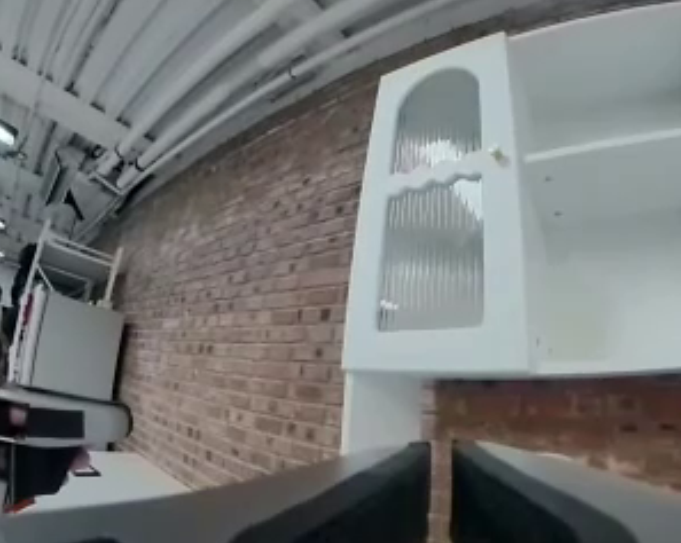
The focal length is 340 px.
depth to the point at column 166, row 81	228.2 cm
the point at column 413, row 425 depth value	68.8 cm
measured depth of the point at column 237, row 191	182.1 cm
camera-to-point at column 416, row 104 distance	66.1 cm
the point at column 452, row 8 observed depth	111.4 cm
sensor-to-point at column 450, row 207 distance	52.5 cm
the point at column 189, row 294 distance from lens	181.4 cm
